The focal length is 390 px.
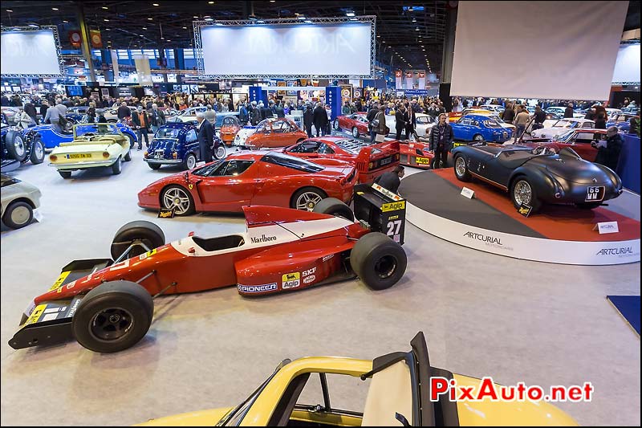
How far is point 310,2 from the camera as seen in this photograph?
639 inches

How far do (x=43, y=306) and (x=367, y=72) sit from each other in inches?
329

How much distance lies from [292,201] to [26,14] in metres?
4.75

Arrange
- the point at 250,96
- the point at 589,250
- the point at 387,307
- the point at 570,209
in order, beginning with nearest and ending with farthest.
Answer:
1. the point at 387,307
2. the point at 589,250
3. the point at 570,209
4. the point at 250,96

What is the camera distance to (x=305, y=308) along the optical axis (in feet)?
15.1

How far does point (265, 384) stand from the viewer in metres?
2.39

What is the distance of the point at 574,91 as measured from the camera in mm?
1398

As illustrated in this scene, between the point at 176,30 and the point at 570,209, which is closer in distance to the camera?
the point at 570,209

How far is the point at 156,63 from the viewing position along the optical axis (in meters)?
48.0

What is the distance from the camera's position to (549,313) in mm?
4488

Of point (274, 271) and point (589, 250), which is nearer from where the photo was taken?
point (274, 271)

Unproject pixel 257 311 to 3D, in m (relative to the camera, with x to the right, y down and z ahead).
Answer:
(-0.74, 1.13, 4.56)

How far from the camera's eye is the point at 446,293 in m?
4.96

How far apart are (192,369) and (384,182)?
5.02 meters

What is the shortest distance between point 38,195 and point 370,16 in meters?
8.31

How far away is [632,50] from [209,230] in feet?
21.8

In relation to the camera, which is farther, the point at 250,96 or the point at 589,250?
the point at 250,96

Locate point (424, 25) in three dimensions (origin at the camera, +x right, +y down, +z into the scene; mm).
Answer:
(7745, -14055, 29344)

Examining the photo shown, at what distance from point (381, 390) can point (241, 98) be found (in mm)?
24498

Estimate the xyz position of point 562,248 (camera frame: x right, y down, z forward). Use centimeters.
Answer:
(348, 50, 568)

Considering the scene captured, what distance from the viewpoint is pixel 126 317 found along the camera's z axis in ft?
12.7

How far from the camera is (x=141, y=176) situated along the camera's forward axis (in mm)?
11445

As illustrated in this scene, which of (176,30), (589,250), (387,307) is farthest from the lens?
(176,30)
